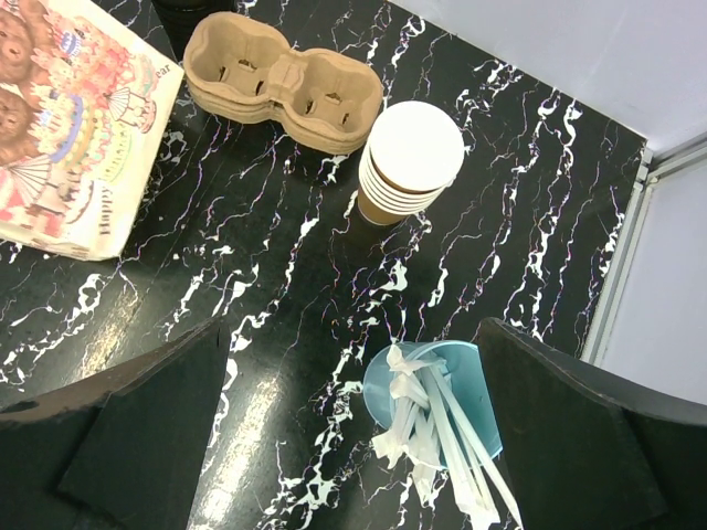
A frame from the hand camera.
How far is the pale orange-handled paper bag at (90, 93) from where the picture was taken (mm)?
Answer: 382
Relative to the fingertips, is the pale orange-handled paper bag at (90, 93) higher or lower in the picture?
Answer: higher
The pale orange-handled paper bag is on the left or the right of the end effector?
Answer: left
